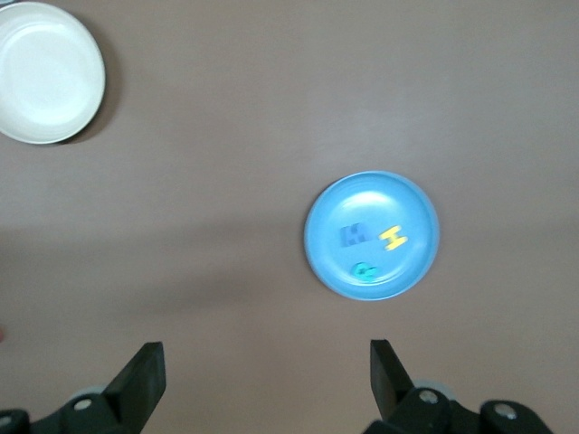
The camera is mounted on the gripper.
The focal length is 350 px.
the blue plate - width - 20 centimetres.
